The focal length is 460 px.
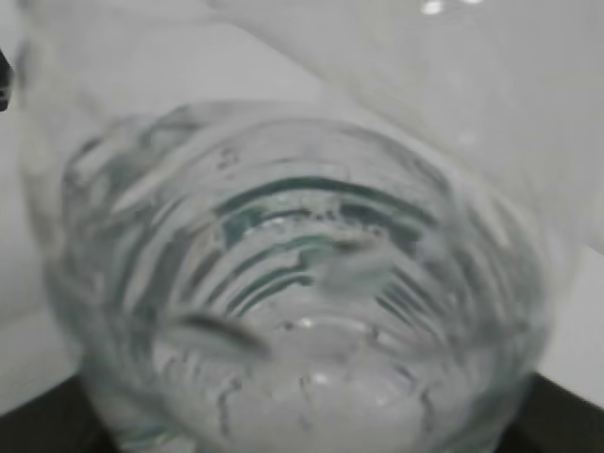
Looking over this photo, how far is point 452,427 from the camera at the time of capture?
0.087m

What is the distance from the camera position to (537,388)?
0.255 ft

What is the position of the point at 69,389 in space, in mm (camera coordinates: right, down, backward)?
(-37, 29, -74)

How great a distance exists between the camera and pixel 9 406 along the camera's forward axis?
0.218 metres

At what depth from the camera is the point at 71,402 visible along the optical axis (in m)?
0.070

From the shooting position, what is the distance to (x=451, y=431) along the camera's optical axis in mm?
87

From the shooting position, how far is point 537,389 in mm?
77

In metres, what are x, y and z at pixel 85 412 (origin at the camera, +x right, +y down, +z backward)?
(-0.031, 0.029, -0.067)

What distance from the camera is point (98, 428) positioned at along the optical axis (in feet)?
0.206

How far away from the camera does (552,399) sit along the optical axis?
0.072 m

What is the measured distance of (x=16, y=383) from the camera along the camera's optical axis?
0.227m
